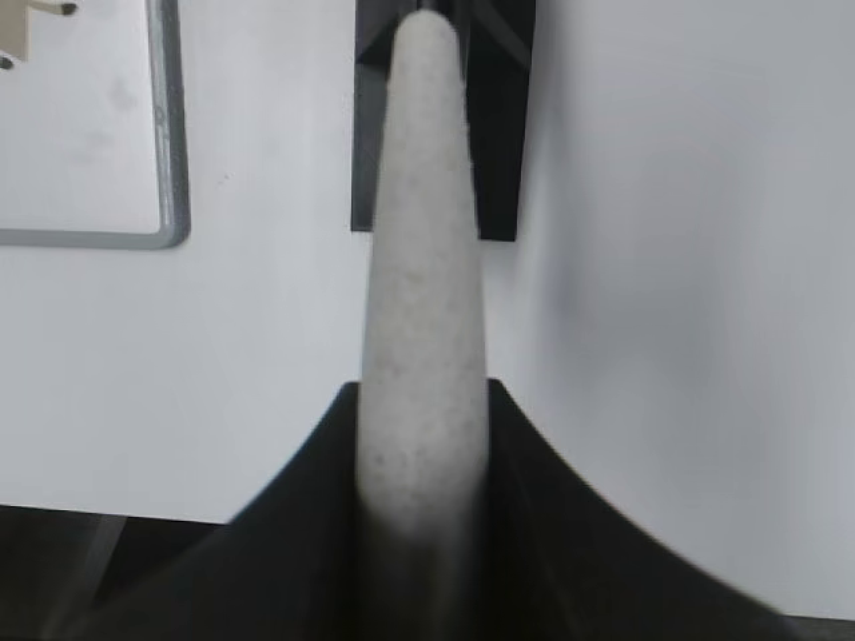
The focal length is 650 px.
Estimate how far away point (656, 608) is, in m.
0.06
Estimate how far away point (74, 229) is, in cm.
31.5
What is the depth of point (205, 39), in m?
0.30
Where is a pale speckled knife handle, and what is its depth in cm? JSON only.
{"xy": [422, 397], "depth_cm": 8.8}
